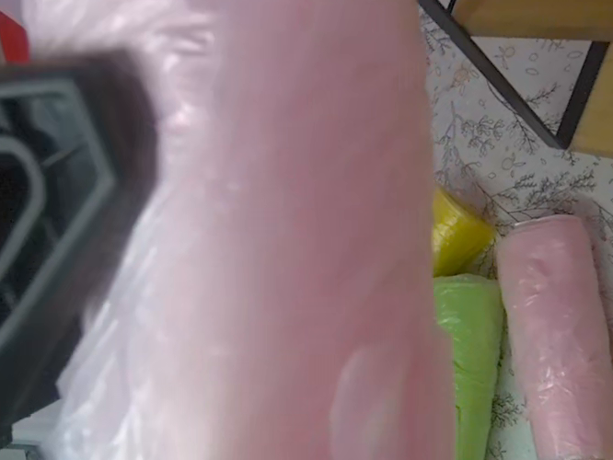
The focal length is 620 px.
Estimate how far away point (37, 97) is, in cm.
6.4
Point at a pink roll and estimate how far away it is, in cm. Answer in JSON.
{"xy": [557, 325], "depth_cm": 37.6}
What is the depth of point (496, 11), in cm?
30.5
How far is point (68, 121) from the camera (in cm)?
6.2
